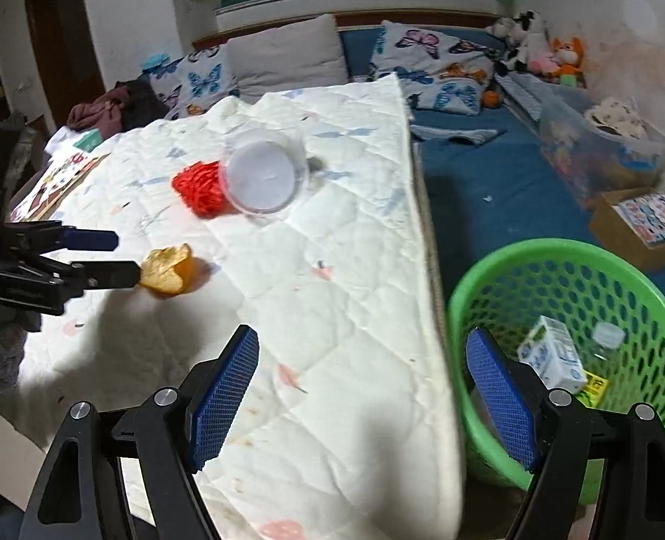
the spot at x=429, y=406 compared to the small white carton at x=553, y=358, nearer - The spot at x=429, y=406.
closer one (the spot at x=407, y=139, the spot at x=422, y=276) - The spot at x=422, y=276.
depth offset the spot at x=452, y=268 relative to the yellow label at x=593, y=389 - 15 in.
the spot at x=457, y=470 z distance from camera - 6 in.
